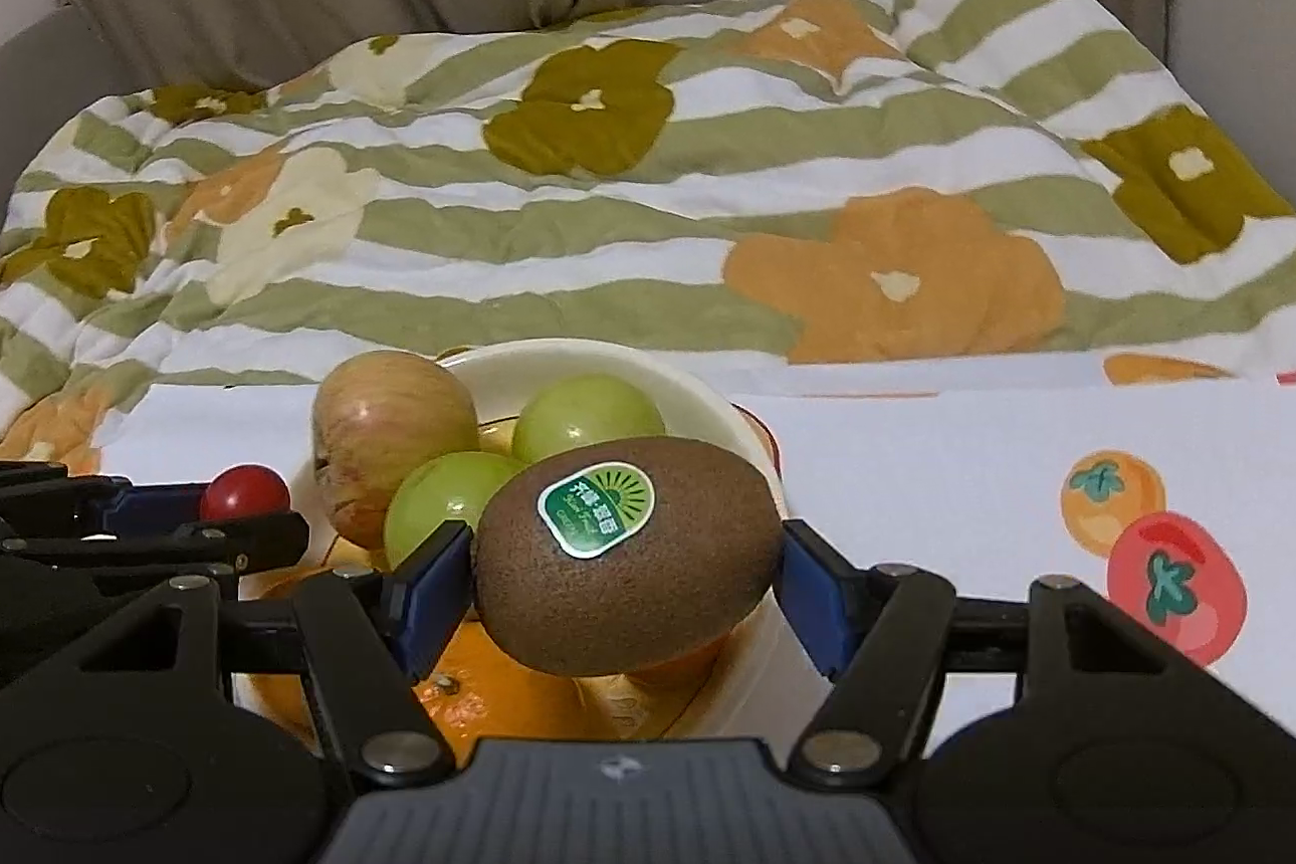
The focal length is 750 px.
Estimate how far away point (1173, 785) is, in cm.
4.2
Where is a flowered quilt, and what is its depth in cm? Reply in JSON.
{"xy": [943, 163], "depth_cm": 65.7}
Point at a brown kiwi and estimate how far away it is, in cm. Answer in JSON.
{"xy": [631, 607], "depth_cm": 11.8}
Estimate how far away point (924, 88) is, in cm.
71.0
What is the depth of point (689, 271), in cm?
65.0
